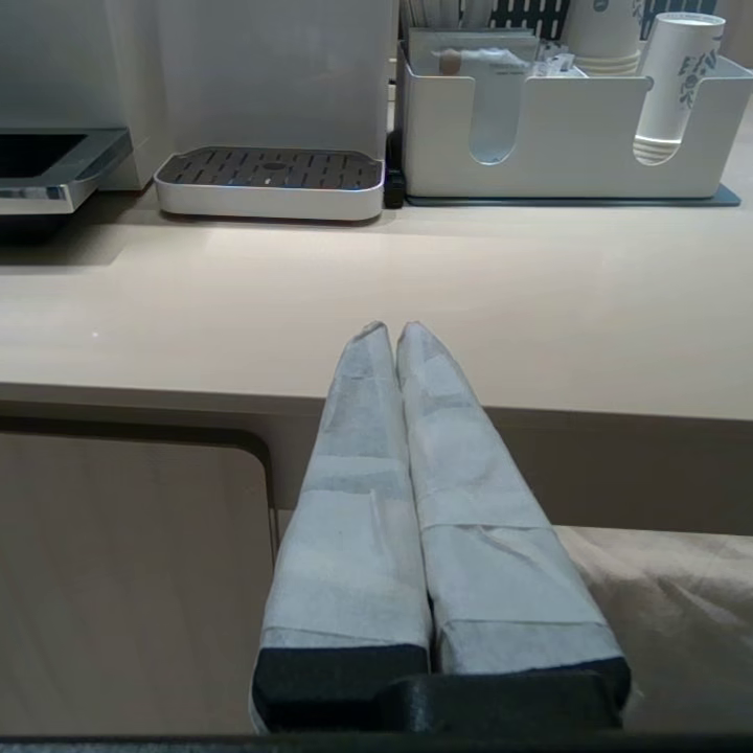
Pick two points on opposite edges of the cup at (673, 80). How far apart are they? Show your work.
Actual span ≈ 4.5 cm
Endpoints: (640, 73), (697, 86)
Span in the image = √((697 - 640)² + (86 - 73)²) = 58 px
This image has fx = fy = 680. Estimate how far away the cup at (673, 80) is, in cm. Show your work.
Distance from the camera = focal length × actual span / span in the image = 680 × 4.5 / 58 = 52.8 cm
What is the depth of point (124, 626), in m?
0.521
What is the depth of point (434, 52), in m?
0.527
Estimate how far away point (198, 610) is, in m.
0.498
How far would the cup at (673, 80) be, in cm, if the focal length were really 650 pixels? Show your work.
Distance from the camera = focal length × actual span / span in the image = 650 × 4.5 / 58 = 50.4 cm
